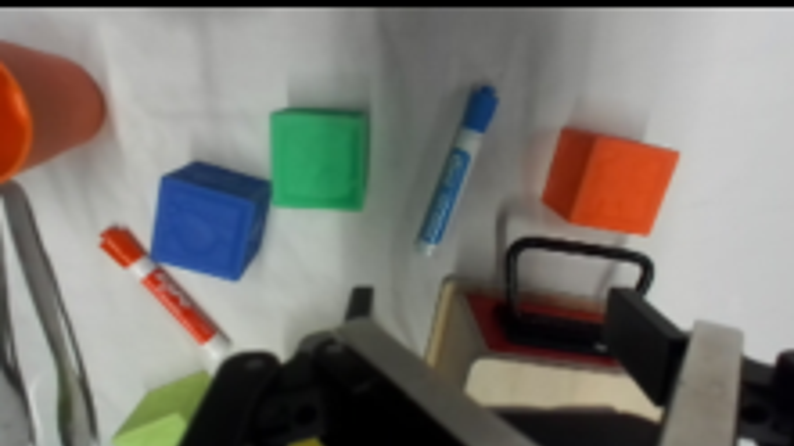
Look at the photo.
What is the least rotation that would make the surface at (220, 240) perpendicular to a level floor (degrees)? 88
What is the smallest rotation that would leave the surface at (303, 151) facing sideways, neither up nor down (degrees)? 87
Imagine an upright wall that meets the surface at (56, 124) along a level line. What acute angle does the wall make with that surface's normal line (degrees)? 80
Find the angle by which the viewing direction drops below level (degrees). 74
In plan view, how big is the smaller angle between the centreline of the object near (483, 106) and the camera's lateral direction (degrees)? 70
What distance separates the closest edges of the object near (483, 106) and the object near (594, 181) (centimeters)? 4.8
